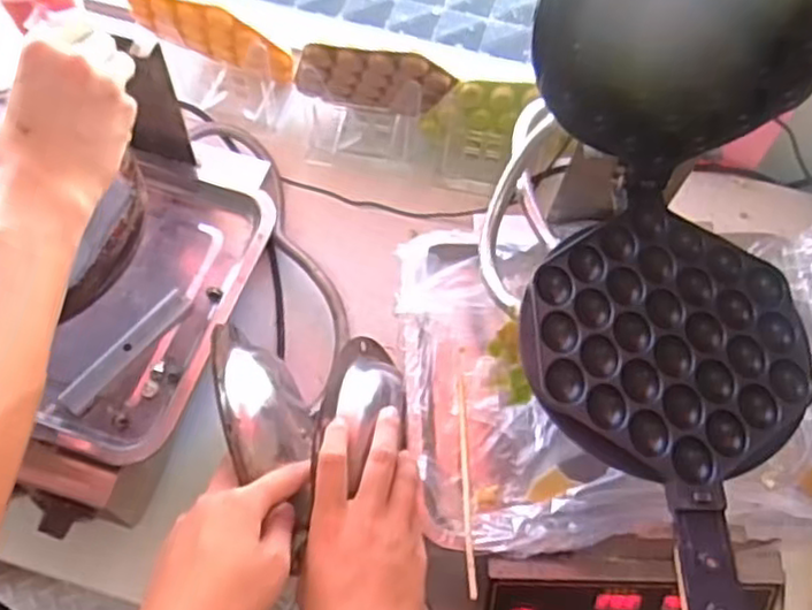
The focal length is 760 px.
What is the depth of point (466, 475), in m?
0.549
